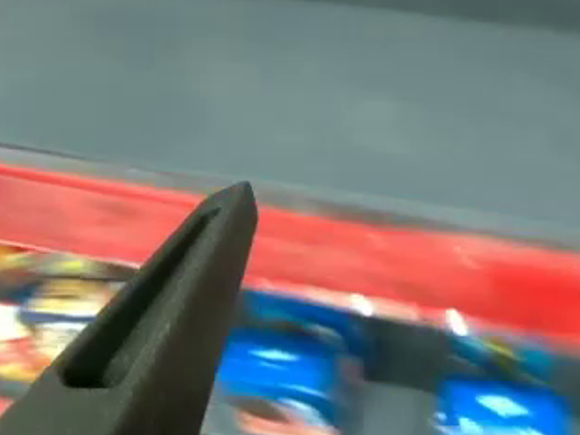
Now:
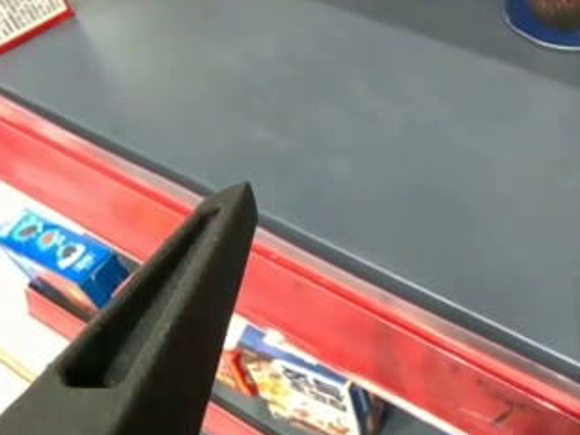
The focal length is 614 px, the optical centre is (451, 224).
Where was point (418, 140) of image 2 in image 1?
[59, 56]
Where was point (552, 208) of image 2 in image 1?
[178, 83]
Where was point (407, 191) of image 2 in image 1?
[45, 95]
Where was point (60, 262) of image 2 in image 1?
out of view
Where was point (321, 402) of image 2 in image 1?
hidden
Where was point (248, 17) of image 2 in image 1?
out of view
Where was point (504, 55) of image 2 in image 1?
out of view
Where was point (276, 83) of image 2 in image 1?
out of view
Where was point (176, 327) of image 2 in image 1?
on the gripper
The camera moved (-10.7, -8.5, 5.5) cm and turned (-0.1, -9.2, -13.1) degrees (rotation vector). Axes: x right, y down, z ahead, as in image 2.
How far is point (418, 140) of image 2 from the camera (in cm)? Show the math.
Same point in image 1: (59, 56)
Lens distortion: small
Corrected for the turn = (59, 56) rotated by (0.1, 9.2, 13.1) degrees = (228, 0)
Disparity in x = 228 - 418 = -190 px
Pixels from centre = 228 - 451 = -223 px
Depth = (focal length * move right - pixels from centre * move ahead) / disparity = (614 * (-10.7) - (-223) * 5.5) / (-190) = (-6569.8 - (-1226.5)) / (-190) = -5343.3 / (-190) = 28.1 cm
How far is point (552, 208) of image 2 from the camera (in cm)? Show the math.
Same point in image 1: (178, 83)
Lens distortion: small
Corrected for the turn = (178, 83) rotated by (0.1, 9.2, 13.1) degrees = (325, 45)
Disparity in x = 325 - 552 = -227 px
Pixels from centre = 325 - 451 = -126 px
Depth = (focal length * move right - pixels from centre * move ahead) / disparity = (614 * (-10.7) - (-126) * 5.5) / (-227) = (-6569.8 - (-693)) / (-227) = -5876.8 / (-227) = 25.9 cm
